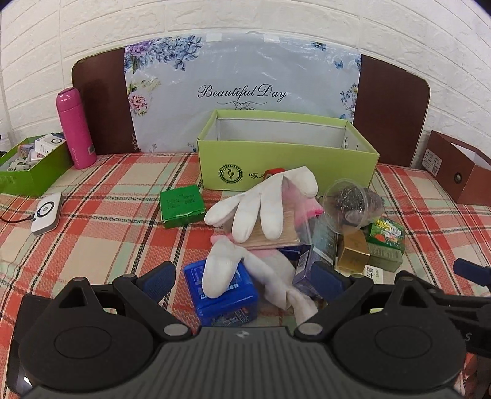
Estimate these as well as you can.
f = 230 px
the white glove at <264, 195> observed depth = 10.6 in
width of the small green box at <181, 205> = 2.4 in
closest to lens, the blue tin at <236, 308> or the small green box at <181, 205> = the blue tin
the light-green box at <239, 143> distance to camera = 12.1 in
